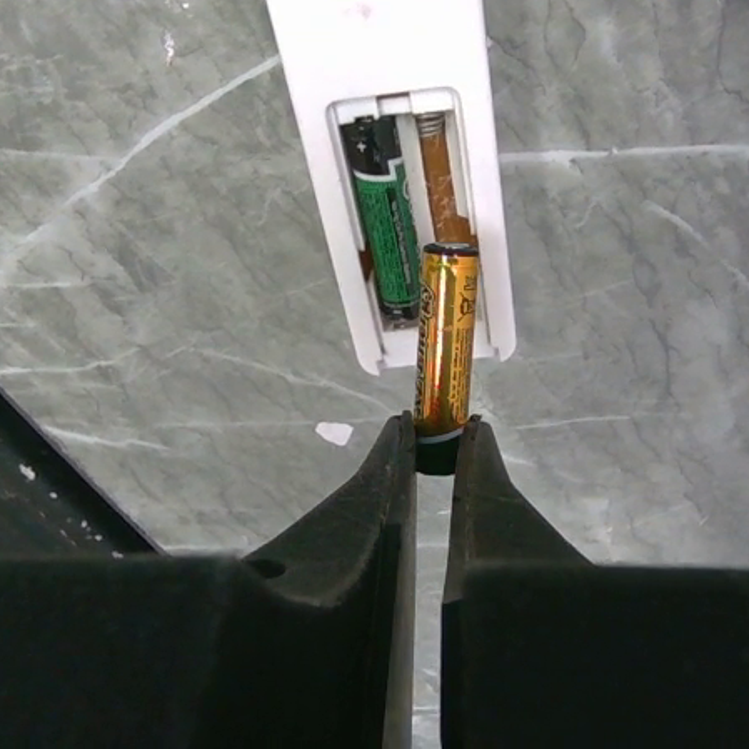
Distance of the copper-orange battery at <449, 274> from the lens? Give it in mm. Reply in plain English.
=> Along the camera's viewing axis, the copper-orange battery at <449, 274> is 125 mm out.
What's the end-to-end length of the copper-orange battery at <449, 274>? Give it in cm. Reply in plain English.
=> Along its longest axis, the copper-orange battery at <449, 274> measures 3.6 cm.
